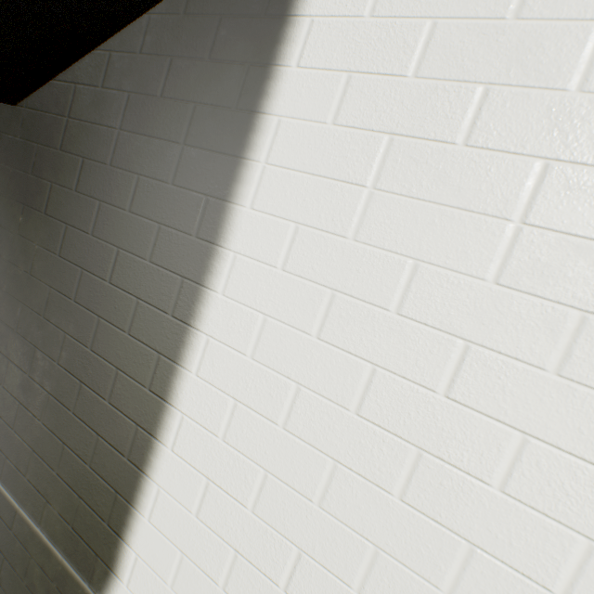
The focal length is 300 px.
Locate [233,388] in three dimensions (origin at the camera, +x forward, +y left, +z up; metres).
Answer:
(1.09, 0.23, -0.33)

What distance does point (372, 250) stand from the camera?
2.98ft

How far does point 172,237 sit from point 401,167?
90 centimetres

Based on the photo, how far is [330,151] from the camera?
3.17 ft

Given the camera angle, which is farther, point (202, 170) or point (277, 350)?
point (202, 170)

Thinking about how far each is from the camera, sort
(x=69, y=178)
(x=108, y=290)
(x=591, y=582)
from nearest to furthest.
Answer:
(x=591, y=582) < (x=108, y=290) < (x=69, y=178)

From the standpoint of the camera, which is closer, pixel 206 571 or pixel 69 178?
pixel 206 571

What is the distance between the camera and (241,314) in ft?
3.55

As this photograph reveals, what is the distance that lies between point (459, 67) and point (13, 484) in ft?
8.87

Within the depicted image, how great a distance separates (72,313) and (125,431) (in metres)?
0.63

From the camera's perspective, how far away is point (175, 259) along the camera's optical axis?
1.21 meters

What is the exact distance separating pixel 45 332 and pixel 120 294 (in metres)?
0.57

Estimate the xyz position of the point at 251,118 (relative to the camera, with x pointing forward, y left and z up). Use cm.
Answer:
(108, 17, 65)

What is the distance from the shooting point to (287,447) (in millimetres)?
1002

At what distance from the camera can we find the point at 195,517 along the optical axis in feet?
3.75

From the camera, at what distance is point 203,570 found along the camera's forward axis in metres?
1.12

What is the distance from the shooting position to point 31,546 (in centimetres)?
154

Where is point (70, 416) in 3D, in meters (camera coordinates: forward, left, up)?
(1.44, 1.10, -0.58)

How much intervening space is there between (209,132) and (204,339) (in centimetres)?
80

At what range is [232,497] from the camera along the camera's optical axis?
1080mm

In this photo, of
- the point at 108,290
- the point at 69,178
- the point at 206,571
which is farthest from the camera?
the point at 69,178

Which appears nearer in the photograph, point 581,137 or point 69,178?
point 581,137

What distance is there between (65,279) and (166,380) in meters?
0.80
